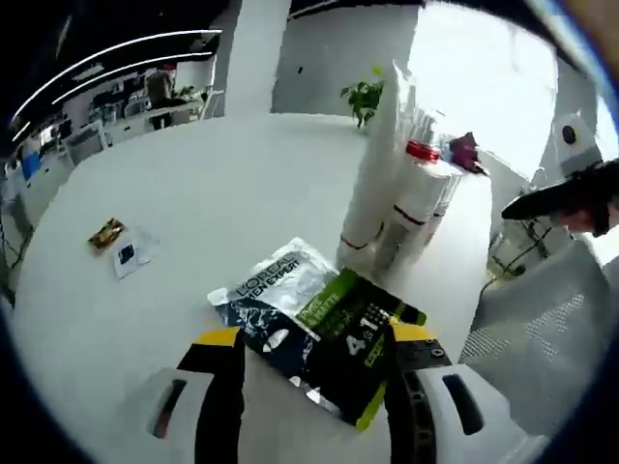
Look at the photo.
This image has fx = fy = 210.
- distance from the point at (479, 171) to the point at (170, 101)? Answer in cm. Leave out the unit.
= 362.0
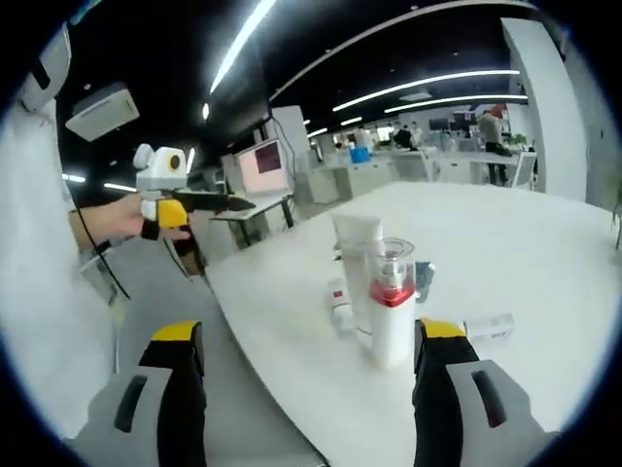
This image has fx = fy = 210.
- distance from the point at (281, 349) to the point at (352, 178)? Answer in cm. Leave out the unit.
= 321.7
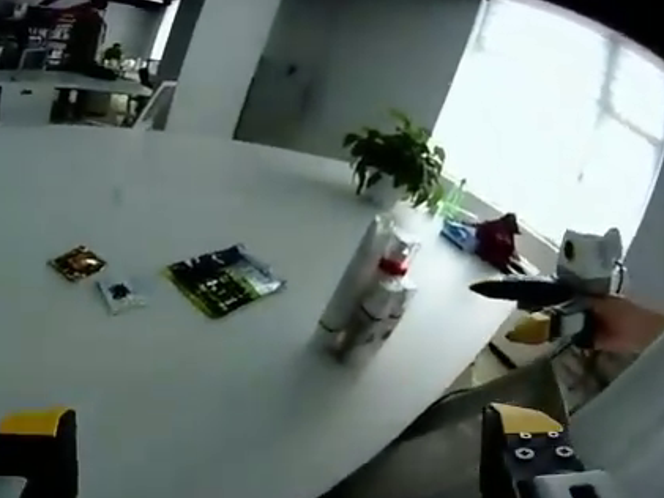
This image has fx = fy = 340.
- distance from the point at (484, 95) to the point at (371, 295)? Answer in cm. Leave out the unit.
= 253.3
